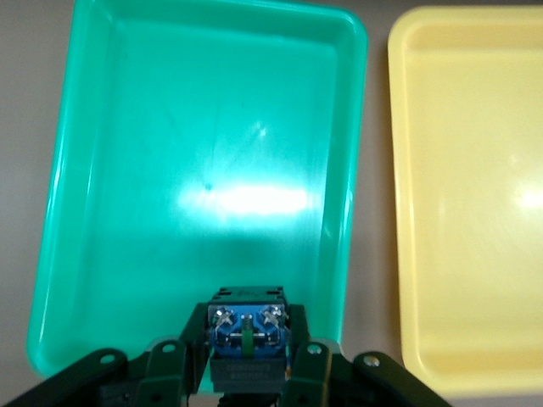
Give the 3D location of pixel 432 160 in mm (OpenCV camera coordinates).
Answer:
(149, -42, 306)

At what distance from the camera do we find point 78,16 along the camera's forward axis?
0.884ft

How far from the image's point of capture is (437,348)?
29.7 cm

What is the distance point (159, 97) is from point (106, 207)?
109 millimetres

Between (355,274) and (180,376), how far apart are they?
225mm

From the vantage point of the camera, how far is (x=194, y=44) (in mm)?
301

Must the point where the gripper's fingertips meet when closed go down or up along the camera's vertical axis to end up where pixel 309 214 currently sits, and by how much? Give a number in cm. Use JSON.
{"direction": "up", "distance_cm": 5.1}

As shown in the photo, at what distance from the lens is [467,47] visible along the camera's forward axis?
308 mm

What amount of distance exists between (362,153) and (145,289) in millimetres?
231

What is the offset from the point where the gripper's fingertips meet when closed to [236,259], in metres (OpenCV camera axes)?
(-0.023, -0.011, 0.129)

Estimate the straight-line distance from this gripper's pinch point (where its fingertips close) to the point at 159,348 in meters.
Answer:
0.057

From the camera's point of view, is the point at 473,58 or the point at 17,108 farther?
the point at 473,58

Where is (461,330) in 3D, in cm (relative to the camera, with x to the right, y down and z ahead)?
(17.3, 11.6, 30.1)

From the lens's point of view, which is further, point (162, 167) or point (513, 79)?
point (513, 79)

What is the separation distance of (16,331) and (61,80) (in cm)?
22.4

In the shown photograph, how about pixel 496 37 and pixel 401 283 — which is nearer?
pixel 401 283

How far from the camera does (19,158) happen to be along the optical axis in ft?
0.941

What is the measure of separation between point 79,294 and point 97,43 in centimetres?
22.0

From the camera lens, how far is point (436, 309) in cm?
30.0

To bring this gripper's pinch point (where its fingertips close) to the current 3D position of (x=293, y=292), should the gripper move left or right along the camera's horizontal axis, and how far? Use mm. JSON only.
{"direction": "right", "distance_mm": 29}

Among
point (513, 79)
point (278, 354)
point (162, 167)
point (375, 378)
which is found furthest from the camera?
point (513, 79)

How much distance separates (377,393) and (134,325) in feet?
0.813

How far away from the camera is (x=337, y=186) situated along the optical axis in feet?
0.951

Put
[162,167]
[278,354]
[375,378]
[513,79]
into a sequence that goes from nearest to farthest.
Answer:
1. [375,378]
2. [278,354]
3. [162,167]
4. [513,79]

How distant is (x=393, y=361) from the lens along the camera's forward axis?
0.109 m

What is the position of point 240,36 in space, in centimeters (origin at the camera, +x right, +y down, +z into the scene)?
(-3.1, -15.7, 30.3)

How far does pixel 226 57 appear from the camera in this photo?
302 mm
